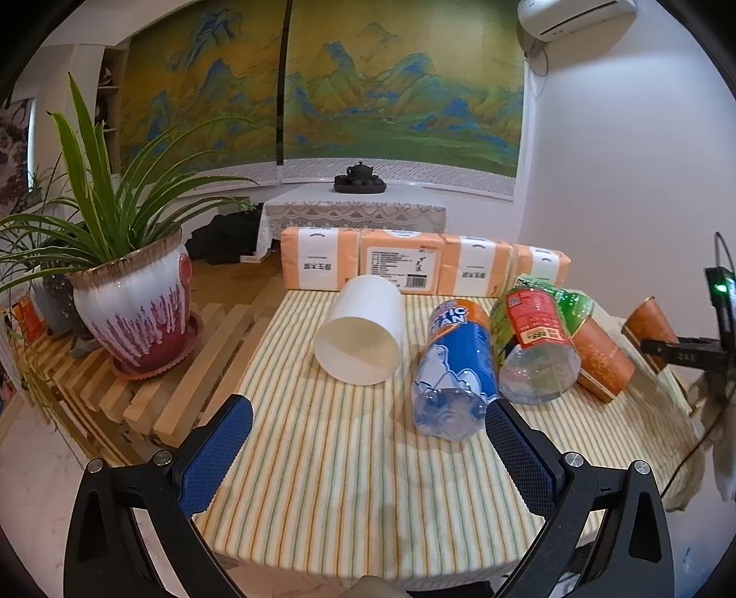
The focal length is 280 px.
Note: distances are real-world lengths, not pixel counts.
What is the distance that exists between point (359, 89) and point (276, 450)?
1790mm

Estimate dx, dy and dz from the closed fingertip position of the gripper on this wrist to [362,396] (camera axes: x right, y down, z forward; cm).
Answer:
(-0.6, 4.0, 11.7)

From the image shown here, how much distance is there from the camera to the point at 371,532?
5.61 inches

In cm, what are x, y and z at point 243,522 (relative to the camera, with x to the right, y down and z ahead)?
(-8.4, 14.0, 13.7)

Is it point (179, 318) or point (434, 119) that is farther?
point (434, 119)

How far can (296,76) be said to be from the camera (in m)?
1.218

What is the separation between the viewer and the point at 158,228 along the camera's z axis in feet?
0.855

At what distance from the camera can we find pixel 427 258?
0.386 meters

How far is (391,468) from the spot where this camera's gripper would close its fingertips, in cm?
9.9

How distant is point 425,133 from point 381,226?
2.892ft

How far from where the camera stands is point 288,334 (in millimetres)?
319

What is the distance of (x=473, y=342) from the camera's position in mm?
216

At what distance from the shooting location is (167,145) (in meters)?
1.372

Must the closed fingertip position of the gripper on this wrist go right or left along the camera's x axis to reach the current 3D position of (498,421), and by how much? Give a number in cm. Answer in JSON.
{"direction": "right", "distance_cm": 5.2}

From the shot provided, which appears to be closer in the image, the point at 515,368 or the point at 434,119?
the point at 515,368

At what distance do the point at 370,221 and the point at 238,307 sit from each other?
0.734 meters

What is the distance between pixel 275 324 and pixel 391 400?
0.576 feet

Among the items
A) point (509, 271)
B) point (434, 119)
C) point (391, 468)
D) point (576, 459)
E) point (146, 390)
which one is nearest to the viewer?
point (576, 459)

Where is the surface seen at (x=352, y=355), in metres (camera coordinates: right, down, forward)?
(-0.015, 0.037, 0.247)

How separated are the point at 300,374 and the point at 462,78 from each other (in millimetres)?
1847

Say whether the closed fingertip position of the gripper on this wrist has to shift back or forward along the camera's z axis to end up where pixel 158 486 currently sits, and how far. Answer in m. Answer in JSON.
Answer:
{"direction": "back", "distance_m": 0.082}

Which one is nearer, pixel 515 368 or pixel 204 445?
pixel 204 445

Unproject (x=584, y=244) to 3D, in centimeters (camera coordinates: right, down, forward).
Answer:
(103.1, -33.1, 103.8)

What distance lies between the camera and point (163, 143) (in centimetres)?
135.7

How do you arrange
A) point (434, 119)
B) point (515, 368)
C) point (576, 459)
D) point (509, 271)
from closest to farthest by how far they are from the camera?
point (576, 459) < point (515, 368) < point (509, 271) < point (434, 119)

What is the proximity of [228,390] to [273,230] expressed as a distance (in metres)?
0.926

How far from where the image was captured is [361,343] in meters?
0.237
